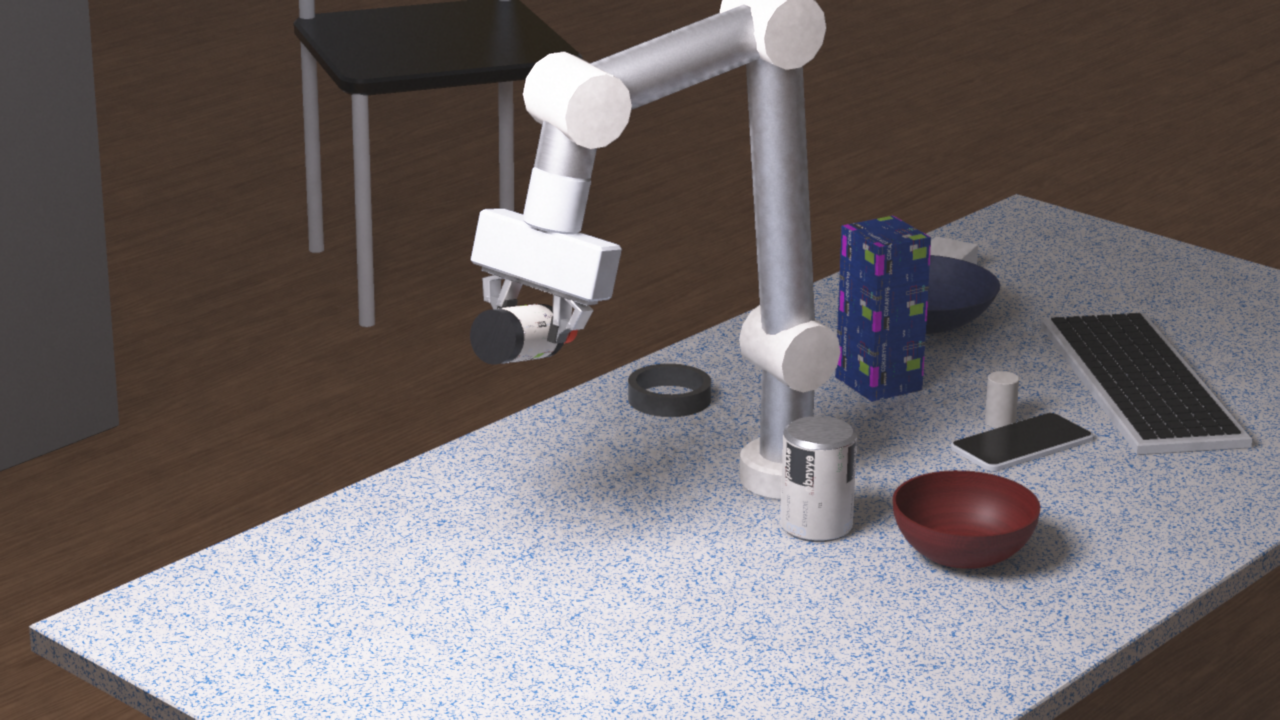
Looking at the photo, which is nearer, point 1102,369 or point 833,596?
point 833,596

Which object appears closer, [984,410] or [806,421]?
[806,421]

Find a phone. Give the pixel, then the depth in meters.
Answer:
(1021,441), 2.951 meters

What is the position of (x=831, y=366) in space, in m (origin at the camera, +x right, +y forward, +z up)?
(0.197, 2.796, -0.007)

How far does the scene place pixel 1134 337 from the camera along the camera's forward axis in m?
3.195

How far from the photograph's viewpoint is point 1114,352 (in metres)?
3.155

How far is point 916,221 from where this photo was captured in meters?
5.347

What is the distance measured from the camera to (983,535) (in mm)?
2640

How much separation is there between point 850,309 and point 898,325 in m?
0.060

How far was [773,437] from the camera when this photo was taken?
2824mm

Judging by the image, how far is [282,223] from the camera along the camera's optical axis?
529.9cm

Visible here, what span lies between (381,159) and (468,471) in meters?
2.834

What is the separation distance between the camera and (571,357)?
15.479 ft

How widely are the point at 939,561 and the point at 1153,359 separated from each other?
0.582m

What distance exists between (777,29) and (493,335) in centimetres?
40.2

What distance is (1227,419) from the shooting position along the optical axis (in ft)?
9.802

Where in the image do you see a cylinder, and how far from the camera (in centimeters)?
[1001, 399], 298.4 centimeters

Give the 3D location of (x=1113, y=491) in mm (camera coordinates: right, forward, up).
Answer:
(499, 2860, -139)

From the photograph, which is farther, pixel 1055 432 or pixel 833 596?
pixel 1055 432
